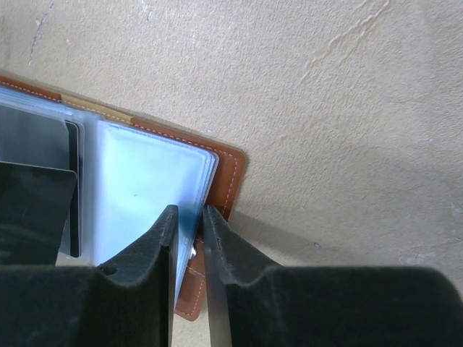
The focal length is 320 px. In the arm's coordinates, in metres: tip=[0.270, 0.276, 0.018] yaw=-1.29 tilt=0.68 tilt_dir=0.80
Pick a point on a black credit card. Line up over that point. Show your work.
Black credit card: at (5, 210)
Spot straight below the gripper: (191, 208)
Error right in the picture ≈ -0.081 m
Error up in the picture ≈ 0.000 m
Picture right, in the arm's axes = (cos(yaw), sin(yaw)) = (cos(-1.29), sin(-1.29)) = (0.277, -0.961)
Picture up, in the arm's axes = (-sin(yaw), cos(yaw)) = (0.961, 0.277)
Move = error right × picture right + error up × picture up = -0.081 × (0.277, -0.961) + 0.000 × (0.961, 0.277) = (-0.022, 0.078) m
Target = tip + move = (0.270, 0.276) + (-0.022, 0.078) = (0.248, 0.354) m
Length of the move = √((-0.022)² + 0.078²) = 0.081 m
Already lined up (within 0.02 m)? 0.081 ≥ 0.02, so no
